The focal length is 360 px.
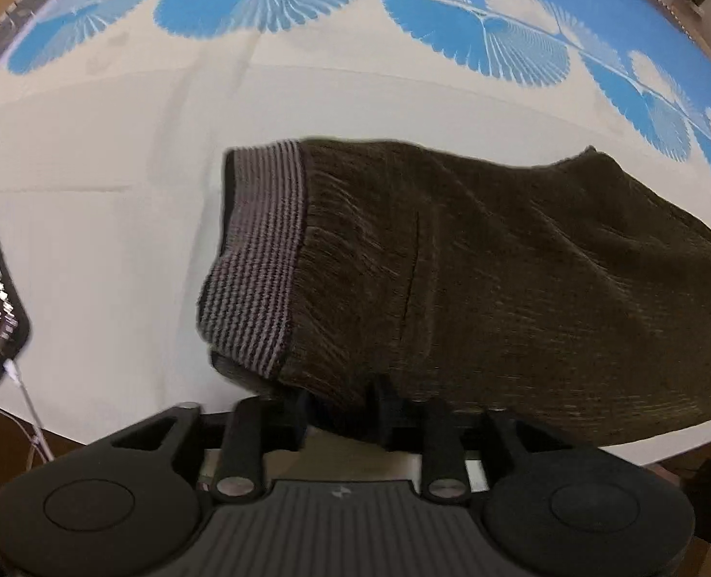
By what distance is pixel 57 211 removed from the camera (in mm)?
231

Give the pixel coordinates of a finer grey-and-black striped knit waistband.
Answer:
[262, 257]

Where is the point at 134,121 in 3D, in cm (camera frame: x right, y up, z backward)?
(-20.3, 15.7, -26.1)

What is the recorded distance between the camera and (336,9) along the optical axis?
32.7 cm

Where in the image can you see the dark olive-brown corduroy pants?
[523, 281]

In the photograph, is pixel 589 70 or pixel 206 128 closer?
pixel 206 128

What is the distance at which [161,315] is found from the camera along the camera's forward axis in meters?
0.223

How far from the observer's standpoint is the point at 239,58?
0.291 m

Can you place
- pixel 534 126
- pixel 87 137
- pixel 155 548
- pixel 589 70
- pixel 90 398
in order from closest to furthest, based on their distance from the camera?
pixel 155 548 < pixel 90 398 < pixel 87 137 < pixel 534 126 < pixel 589 70

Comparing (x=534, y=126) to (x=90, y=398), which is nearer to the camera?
(x=90, y=398)

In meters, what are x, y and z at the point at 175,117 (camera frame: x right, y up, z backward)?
(-0.159, 0.154, -0.265)

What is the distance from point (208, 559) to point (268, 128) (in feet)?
0.962

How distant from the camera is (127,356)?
212mm

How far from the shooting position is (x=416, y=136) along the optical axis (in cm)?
28.7

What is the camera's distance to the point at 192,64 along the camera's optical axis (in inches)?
11.18

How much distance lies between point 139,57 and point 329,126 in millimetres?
246

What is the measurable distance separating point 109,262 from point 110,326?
0.050m

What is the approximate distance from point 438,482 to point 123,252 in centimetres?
26.3

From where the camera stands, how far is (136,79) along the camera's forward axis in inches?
10.79

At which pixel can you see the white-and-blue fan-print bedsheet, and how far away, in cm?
(112,165), 24.7 cm
